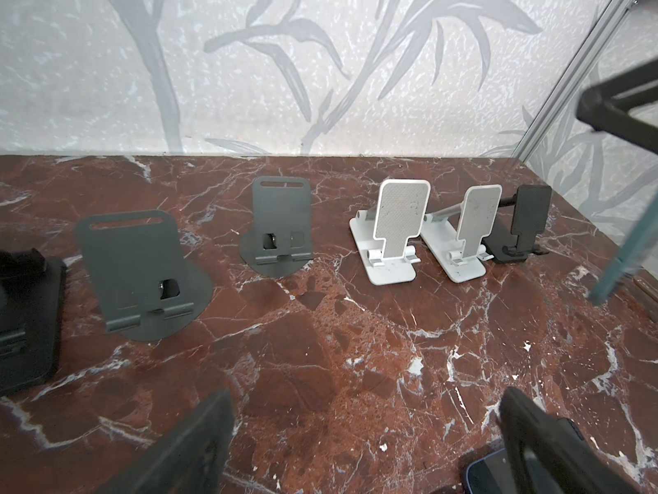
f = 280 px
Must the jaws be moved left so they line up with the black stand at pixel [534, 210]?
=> no
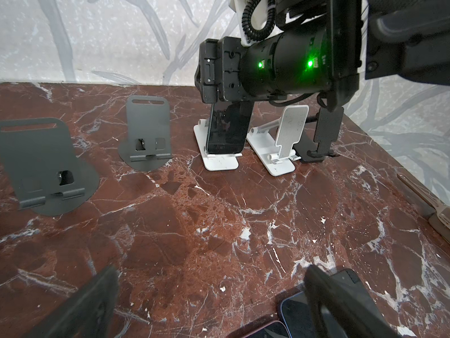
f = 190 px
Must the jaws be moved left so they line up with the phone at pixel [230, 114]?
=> no
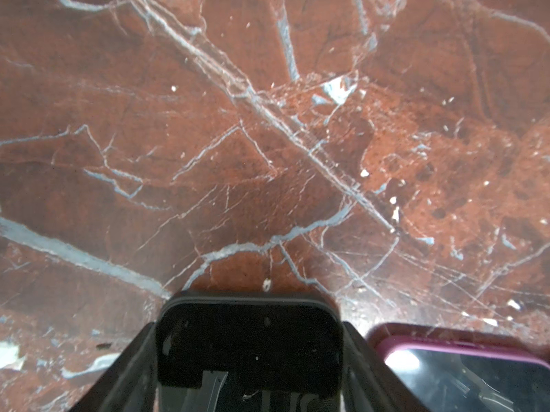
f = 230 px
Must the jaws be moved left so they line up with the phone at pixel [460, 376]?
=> no
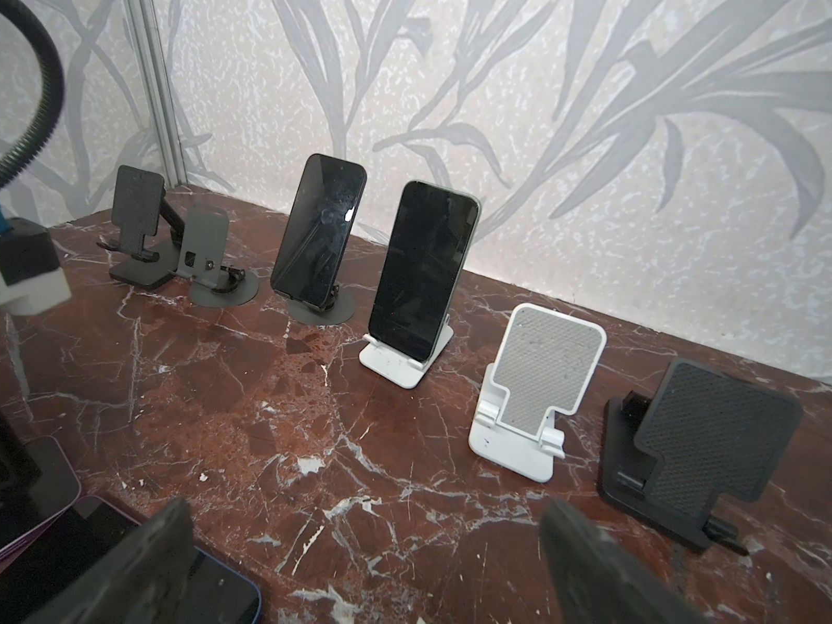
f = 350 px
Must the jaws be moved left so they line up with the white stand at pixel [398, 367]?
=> no
